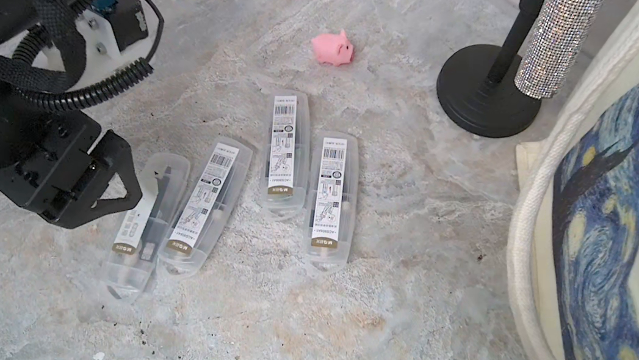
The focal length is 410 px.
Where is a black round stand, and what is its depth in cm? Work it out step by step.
Pixel: (491, 109)
Edge pixels: (453, 54), (514, 134)
Span in the image = √((514 - 453)² + (134 - 54)²) = 101 px
Physical span ≈ 11.2 cm
Distance from the camera = focal length × physical span / span in the image = 410 × 11.2 / 101 = 45.5 cm
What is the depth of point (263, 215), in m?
0.410
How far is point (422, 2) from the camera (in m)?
0.542
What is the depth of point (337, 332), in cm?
36.2
